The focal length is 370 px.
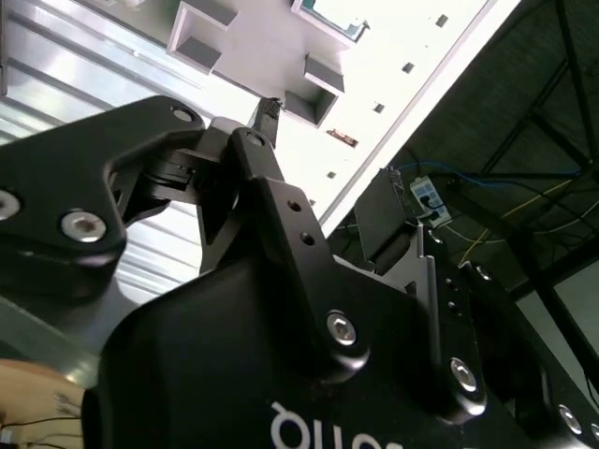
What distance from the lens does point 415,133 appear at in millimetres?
1187

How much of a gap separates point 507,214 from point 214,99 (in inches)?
52.74

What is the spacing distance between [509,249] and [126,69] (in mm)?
1533

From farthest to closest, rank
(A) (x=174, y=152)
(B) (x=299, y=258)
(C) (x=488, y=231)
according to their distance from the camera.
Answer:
(C) (x=488, y=231) > (A) (x=174, y=152) > (B) (x=299, y=258)

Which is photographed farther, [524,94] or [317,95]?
[524,94]

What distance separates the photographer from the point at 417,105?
1.049ft

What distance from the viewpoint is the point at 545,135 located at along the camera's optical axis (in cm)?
115.9

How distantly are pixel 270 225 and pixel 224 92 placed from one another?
269mm

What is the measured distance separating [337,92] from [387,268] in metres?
0.18

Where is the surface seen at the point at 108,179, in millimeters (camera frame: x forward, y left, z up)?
(76, 39, 9)

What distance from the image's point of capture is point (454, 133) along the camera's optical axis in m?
1.18

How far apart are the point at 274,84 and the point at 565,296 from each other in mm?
1212

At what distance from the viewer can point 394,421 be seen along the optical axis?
6.9 centimetres

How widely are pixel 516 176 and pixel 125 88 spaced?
105.2 centimetres

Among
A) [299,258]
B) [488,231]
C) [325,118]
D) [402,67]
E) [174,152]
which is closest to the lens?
[299,258]

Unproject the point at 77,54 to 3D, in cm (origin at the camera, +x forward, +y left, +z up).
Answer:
(30.6, 18.4, 14.1)

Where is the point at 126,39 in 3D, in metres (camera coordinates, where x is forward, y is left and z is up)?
(0.297, 0.138, 0.148)

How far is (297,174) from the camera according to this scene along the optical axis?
373mm

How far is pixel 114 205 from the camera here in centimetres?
7.1

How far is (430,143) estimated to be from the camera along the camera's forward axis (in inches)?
47.49

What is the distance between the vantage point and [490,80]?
1065mm

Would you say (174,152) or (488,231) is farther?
(488,231)

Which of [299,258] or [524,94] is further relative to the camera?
[524,94]
